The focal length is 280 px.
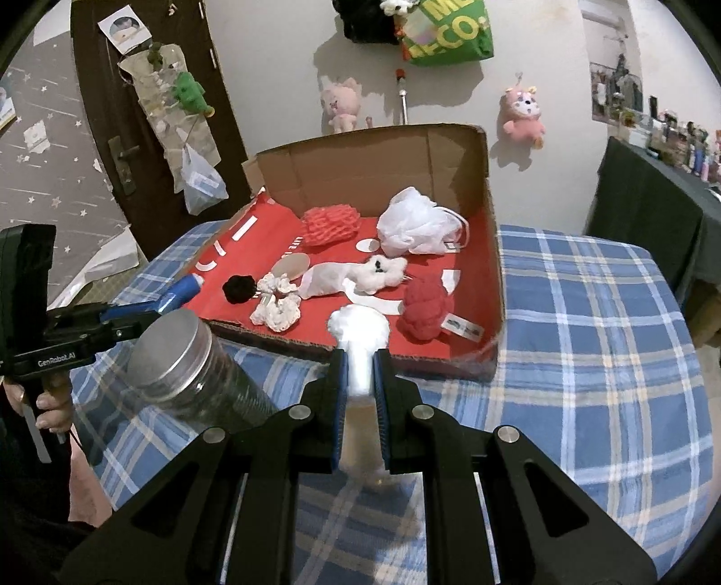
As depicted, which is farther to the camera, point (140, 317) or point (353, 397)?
point (140, 317)

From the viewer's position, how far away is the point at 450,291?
0.914 feet

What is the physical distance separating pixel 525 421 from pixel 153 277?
64.4 centimetres

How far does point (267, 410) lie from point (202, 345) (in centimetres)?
7.5

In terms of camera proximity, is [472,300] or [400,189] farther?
[400,189]

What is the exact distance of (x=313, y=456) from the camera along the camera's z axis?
0.07 metres

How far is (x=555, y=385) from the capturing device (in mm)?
174

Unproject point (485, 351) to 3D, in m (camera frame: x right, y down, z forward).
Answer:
(0.081, 0.041, 0.161)

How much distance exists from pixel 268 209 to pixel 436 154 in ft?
0.94

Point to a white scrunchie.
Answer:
(276, 301)

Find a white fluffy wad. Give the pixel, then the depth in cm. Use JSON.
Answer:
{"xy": [359, 330], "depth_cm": 12.9}

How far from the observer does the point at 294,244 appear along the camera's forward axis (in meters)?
0.42

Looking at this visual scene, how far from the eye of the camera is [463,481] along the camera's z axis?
0.164 feet

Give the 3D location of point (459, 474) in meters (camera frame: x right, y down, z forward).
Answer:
(0.024, 0.045, 0.052)

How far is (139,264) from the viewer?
0.85 metres

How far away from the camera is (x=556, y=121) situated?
2.508 ft

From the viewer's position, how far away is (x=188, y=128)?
3.144ft

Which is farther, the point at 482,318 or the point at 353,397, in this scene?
the point at 482,318

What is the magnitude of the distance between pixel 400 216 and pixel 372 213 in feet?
0.42
